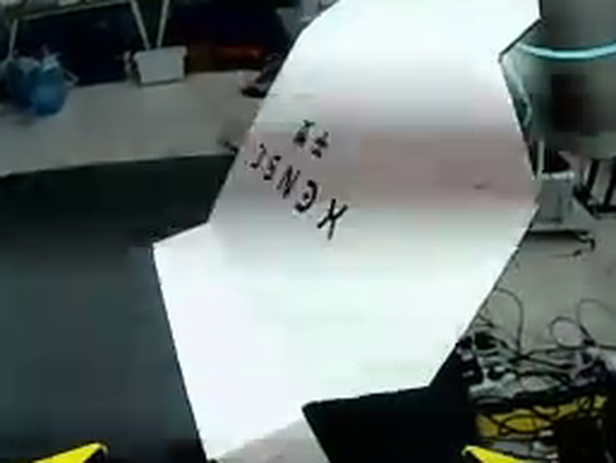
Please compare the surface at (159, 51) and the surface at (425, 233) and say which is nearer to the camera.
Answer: The surface at (425, 233).
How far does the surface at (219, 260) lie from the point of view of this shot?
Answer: ~25.6 centimetres.
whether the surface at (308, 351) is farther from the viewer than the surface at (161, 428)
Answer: No.
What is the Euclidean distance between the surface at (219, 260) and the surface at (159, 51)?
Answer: ~395.8 centimetres.
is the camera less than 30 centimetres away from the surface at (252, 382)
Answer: Yes.
